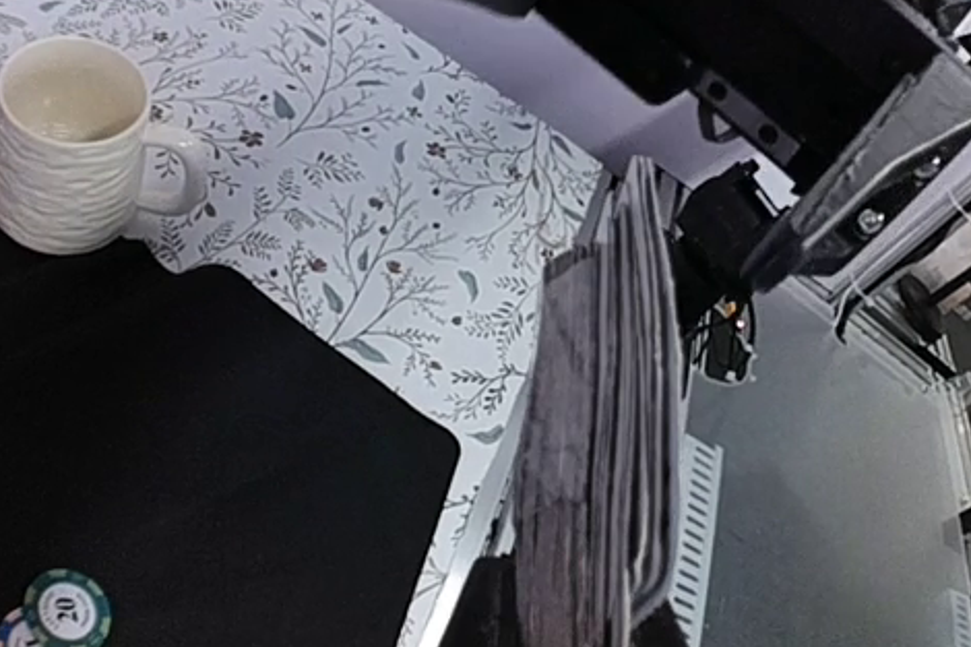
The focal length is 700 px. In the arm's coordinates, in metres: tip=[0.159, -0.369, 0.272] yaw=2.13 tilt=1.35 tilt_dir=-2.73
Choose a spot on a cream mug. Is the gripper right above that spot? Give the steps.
Cream mug: pixel (63, 102)
Spot straight below the gripper: (562, 584)
Error right in the picture ≈ -0.215 m
Error up in the picture ≈ 0.268 m
Picture right, in the arm's axes = (cos(yaw), sin(yaw)) = (cos(2.13), sin(2.13)) = (-0.531, 0.848)
Picture up, in the arm's axes = (-sin(yaw), cos(yaw)) = (-0.848, -0.531)
Move = error right × picture right + error up × picture up = -0.215 × (-0.531, 0.848) + 0.268 × (-0.848, -0.531) = (-0.113, -0.325) m
New position = tip + move = (0.159, -0.369) + (-0.113, -0.325) = (0.046, -0.694) m
Length of the move = √((-0.113)² + (-0.325)²) = 0.344 m
Lined up (within 0.02 m)? 0.344 ≥ 0.02, so no
